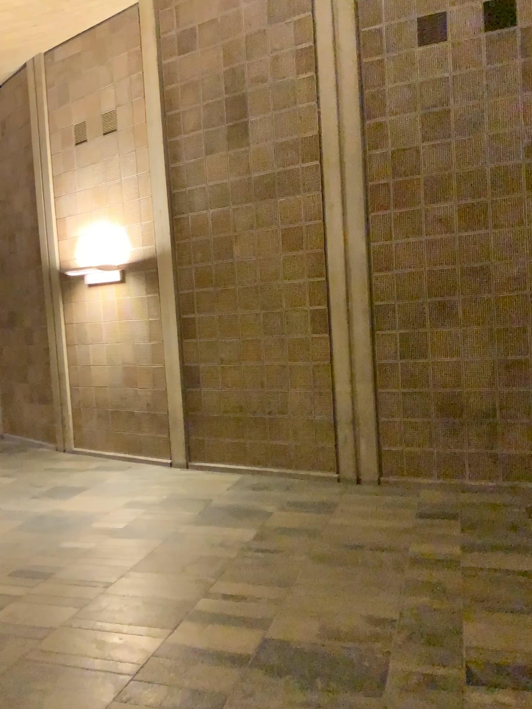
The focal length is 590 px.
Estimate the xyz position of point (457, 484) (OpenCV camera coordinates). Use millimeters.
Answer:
(1589, 1140, 4859)

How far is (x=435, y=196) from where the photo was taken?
189 inches

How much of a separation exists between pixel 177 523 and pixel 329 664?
6.70 ft

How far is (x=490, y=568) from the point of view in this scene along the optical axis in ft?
11.0

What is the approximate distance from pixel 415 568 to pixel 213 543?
52.7 inches

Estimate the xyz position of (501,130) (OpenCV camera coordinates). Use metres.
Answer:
(1.84, -1.69, 4.58)

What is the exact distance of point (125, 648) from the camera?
273 centimetres

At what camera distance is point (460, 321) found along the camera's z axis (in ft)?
15.8

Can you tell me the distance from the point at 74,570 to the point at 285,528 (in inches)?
55.8

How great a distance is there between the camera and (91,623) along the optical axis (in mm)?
2977

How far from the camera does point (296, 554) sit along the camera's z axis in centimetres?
370

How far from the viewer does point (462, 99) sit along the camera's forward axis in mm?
4707

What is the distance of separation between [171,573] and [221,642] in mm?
852

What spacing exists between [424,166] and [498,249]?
916 mm

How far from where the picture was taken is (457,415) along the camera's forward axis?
4863mm

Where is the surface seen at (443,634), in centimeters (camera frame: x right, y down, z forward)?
(82, 132, 270)

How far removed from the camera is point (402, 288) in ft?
16.3
